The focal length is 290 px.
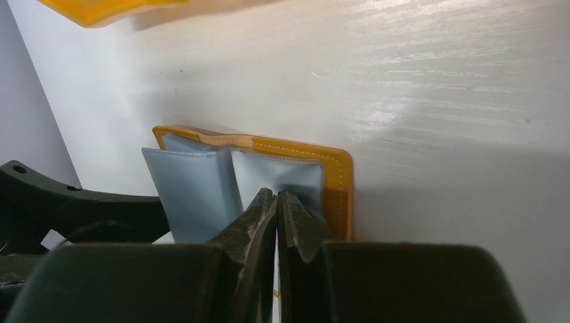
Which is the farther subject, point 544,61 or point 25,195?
point 25,195

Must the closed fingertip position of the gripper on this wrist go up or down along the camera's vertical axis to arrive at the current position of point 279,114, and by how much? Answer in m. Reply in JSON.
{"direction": "up", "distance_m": 0.041}

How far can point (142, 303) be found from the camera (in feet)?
0.097

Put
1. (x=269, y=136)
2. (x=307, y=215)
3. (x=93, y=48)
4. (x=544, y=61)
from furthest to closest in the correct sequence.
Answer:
1. (x=93, y=48)
2. (x=269, y=136)
3. (x=307, y=215)
4. (x=544, y=61)

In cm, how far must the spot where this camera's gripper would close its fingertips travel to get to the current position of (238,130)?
4.7

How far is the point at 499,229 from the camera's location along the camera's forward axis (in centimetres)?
9.4

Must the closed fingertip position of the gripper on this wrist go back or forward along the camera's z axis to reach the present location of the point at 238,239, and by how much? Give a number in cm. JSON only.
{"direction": "back", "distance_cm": 6.7}

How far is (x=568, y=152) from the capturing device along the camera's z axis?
0.076 meters

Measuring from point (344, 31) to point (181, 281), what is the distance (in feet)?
0.333

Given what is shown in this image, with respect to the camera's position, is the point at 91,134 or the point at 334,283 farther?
the point at 91,134

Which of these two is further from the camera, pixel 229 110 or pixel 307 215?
pixel 229 110

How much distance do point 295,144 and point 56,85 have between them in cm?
46.9

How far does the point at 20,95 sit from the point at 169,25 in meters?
0.508

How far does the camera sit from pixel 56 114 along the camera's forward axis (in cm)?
51.0

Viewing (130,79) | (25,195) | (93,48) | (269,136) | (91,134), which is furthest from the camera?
(91,134)

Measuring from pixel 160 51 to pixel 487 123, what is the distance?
0.637 ft

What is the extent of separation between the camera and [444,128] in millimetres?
95

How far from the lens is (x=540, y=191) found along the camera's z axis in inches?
3.27

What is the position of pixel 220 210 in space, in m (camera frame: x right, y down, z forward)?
(-0.038, 0.031, 0.178)

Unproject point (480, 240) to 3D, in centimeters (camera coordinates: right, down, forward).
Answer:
(6.8, 2.8, 9.9)

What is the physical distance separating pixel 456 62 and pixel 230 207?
5.38 inches

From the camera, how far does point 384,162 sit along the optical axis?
11.4 centimetres

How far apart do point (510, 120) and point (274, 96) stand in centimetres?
9.3

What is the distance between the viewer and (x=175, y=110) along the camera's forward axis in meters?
0.212

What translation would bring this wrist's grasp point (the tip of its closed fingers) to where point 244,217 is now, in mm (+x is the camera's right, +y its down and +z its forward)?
(-11, 2, -47)

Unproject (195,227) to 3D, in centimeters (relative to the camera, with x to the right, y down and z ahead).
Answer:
(-5.8, 4.5, 19.3)

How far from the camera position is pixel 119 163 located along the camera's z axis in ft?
1.146
